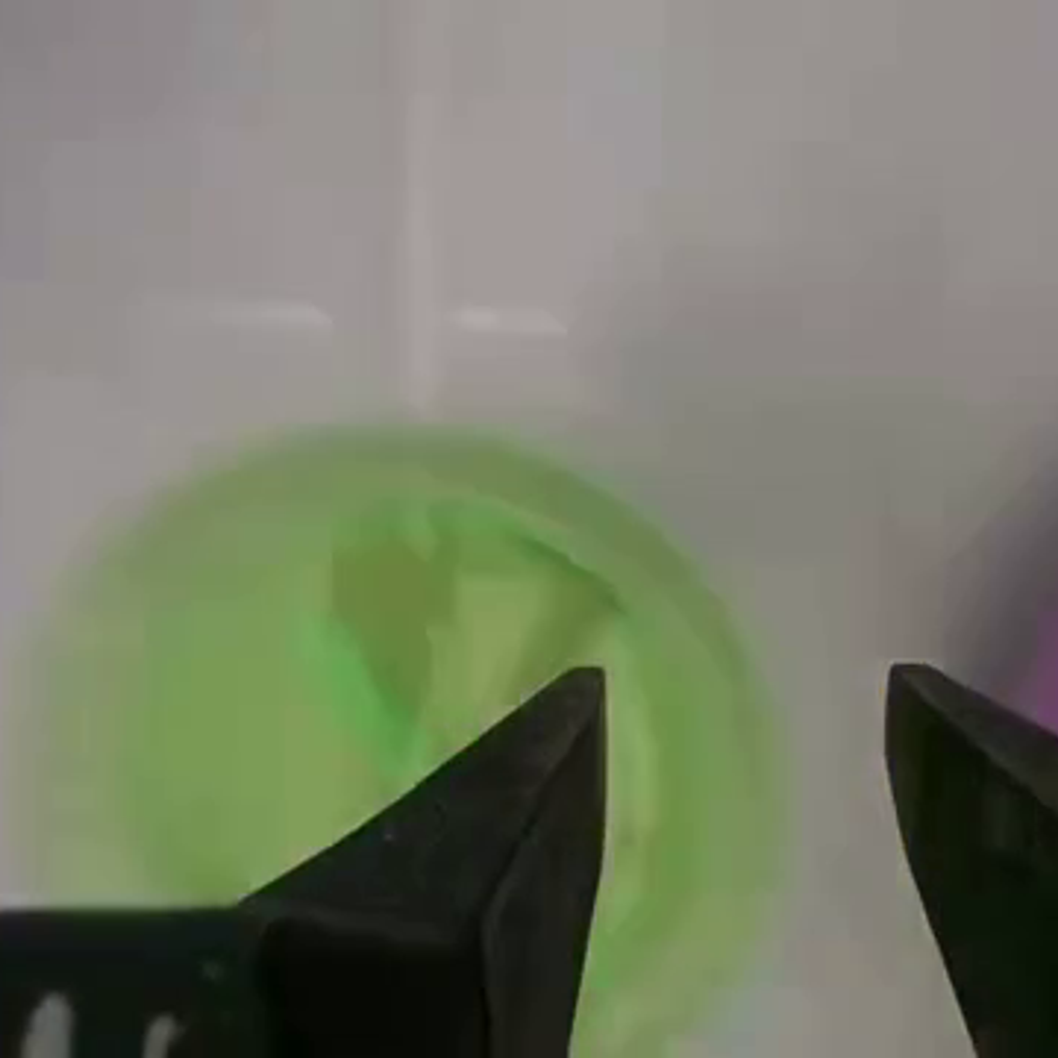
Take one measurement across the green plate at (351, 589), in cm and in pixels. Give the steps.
Real span ≈ 14.7 cm
Opposite edges: (58, 605), (780, 818)
Span in pixels = √((780 − 58)² + (818 − 605)²) = 753 px
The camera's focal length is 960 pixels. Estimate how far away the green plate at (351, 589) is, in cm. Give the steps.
Distance from the camera = focal length × real span ÷ span in pixels = 960 × 14.7 ÷ 753 = 18.7 cm
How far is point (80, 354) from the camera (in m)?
0.174
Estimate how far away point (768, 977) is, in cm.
19.9
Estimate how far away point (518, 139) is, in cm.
17.1
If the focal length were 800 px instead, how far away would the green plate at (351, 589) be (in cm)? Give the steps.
Distance from the camera = focal length × real span ÷ span in pixels = 800 × 14.7 ÷ 753 = 15.6 cm
